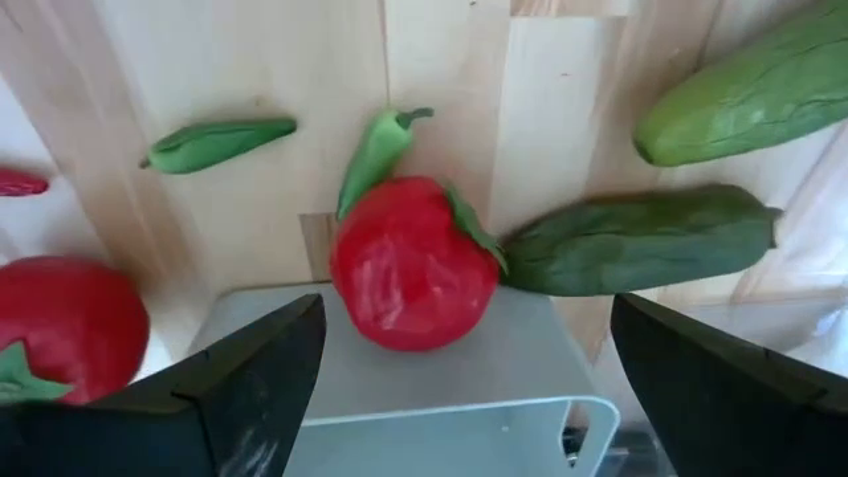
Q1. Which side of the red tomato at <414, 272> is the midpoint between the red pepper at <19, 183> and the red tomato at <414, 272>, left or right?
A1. Left

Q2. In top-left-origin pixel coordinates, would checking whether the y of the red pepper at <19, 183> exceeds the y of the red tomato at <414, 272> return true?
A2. No

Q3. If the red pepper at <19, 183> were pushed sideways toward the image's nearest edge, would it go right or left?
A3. Left

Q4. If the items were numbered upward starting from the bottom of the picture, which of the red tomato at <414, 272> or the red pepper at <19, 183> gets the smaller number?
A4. The red tomato

